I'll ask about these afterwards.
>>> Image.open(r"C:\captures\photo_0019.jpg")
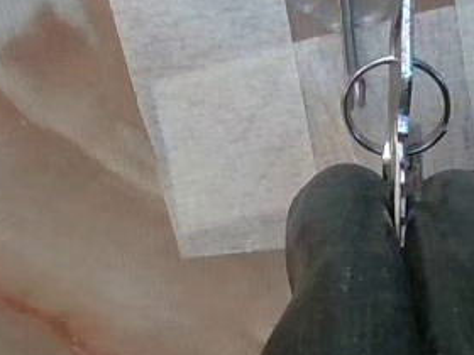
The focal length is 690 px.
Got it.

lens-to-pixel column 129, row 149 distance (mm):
151
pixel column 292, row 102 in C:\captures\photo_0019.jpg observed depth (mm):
139
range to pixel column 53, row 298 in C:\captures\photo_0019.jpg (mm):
170
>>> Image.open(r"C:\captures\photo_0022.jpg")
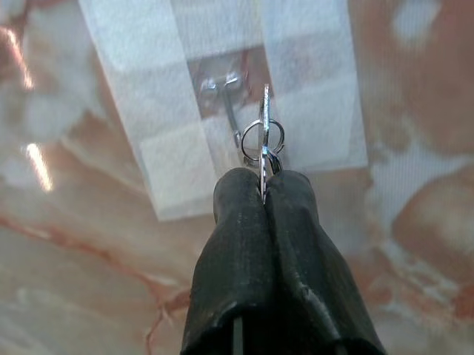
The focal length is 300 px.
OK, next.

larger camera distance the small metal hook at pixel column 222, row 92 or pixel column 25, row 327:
pixel column 25, row 327
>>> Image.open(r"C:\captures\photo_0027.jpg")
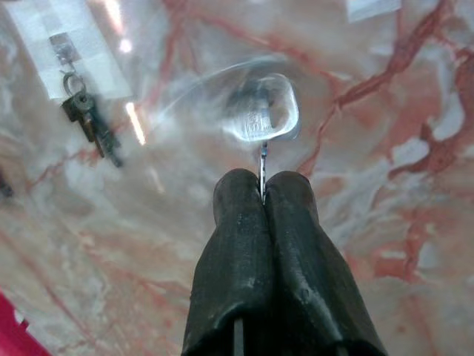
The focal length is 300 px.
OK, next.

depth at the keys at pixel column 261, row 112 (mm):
269
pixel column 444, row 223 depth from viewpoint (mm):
278
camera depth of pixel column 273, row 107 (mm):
264
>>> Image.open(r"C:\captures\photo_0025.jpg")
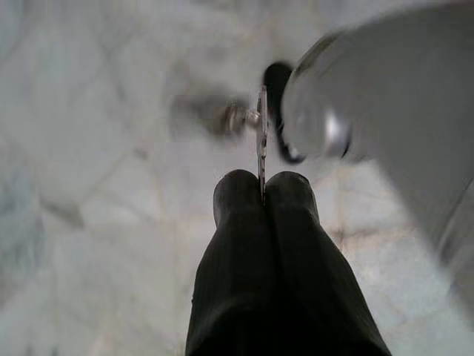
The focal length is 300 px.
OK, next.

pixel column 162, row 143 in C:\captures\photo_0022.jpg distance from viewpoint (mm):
132
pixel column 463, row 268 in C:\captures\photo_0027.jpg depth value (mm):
297
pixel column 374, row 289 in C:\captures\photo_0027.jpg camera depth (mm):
339
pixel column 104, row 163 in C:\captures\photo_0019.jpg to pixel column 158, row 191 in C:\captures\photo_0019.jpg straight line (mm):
13
